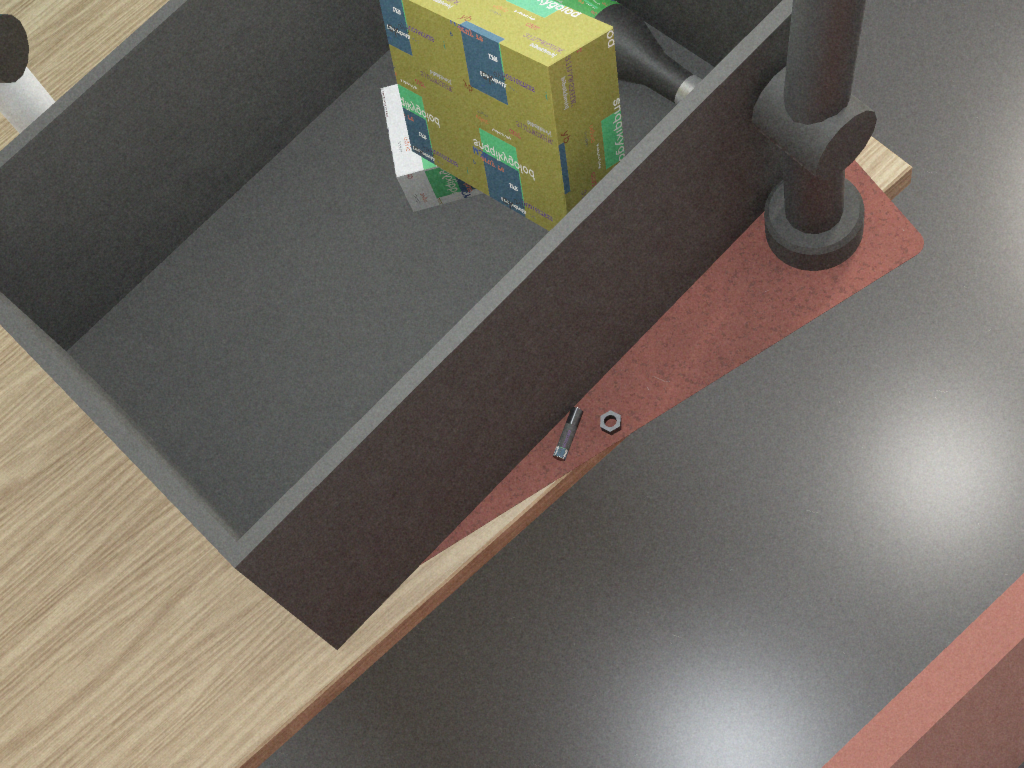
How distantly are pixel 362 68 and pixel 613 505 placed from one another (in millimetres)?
935

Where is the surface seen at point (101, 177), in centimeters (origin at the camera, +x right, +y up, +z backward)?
(-33.8, 17.0, -117.6)

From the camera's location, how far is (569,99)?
3.292ft

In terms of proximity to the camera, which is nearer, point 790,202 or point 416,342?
point 790,202

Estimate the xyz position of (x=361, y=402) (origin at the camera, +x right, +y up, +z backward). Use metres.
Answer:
(-0.126, -0.015, -1.196)

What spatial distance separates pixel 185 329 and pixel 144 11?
37.4 cm

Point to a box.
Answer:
[509,97]

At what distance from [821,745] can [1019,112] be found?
1.03 meters

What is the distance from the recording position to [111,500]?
47.52 inches

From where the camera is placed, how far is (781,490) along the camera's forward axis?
2047 mm

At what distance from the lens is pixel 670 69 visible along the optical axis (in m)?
1.22

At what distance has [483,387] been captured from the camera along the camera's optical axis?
40.11 inches

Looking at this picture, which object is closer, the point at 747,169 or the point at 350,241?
the point at 747,169

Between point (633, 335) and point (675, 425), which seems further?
point (675, 425)

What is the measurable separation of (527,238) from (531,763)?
97.1 centimetres

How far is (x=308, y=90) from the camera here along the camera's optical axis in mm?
1297

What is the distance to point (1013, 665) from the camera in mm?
712

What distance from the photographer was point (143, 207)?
1.23 m
